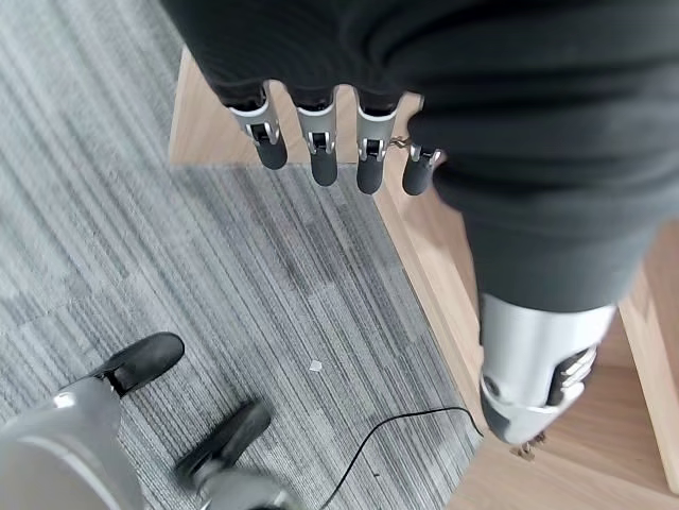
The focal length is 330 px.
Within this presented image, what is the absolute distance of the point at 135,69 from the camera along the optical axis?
1.881 feet

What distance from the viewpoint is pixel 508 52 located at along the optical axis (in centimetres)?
4.4

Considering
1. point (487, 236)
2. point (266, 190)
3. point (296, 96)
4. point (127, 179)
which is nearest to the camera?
point (487, 236)

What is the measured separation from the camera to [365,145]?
0.159 meters

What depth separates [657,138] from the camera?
0.144 feet

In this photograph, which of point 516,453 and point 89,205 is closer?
point 89,205

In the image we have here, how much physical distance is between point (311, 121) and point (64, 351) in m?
0.574

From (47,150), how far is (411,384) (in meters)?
0.838

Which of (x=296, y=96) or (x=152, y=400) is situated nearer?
(x=296, y=96)

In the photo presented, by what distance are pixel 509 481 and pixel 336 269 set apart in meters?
0.638

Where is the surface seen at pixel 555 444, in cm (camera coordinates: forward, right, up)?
(79.5, 49.2, -40.3)

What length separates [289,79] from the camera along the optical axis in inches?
3.12

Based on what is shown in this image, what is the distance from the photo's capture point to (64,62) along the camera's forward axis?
525 mm

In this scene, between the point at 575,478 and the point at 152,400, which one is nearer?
the point at 152,400

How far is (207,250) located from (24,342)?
28.5 centimetres

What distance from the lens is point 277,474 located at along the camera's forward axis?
662mm

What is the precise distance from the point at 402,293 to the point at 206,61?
78.5 centimetres

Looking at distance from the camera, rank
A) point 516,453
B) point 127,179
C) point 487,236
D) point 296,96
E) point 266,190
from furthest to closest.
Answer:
point 516,453 > point 266,190 > point 127,179 > point 296,96 > point 487,236

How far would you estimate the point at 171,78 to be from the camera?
601 millimetres

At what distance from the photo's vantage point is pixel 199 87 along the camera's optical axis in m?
0.361

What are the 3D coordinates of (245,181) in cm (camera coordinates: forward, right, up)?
(65.5, -19.9, 18.2)

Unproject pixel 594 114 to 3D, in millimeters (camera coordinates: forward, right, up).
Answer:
(43, 32, 21)

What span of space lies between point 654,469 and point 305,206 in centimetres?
86.8
